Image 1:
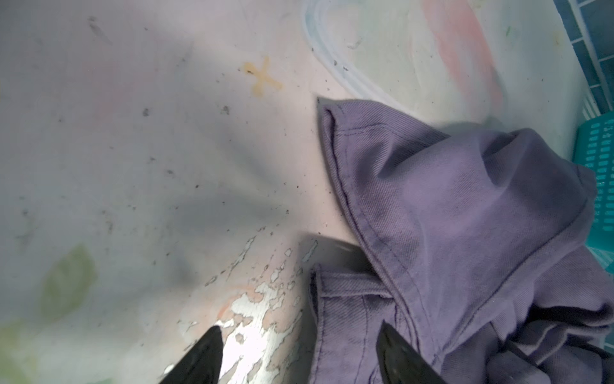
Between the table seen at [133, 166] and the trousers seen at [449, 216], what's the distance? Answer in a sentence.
They're about 21.0 centimeters apart.
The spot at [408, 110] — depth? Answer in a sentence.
Its depth is about 18.2 centimeters.
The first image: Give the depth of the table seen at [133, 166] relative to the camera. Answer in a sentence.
It's roughly 10.1 centimeters from the lens.
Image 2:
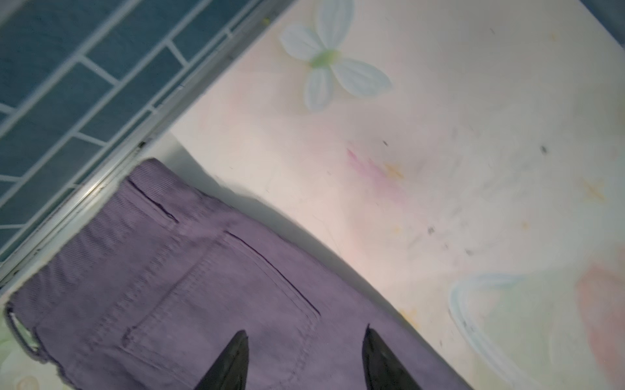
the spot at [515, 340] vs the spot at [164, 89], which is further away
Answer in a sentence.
The more distant is the spot at [164, 89].
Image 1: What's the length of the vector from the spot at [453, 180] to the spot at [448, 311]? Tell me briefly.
Estimated: 9.8 centimeters.
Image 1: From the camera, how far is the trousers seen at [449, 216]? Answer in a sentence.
The trousers seen at [449, 216] sit about 17.0 centimeters away.
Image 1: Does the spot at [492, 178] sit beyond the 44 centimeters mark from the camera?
no
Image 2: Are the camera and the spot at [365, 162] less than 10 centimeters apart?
no
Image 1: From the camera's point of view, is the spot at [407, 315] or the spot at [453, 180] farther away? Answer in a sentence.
The spot at [453, 180] sits farther back.
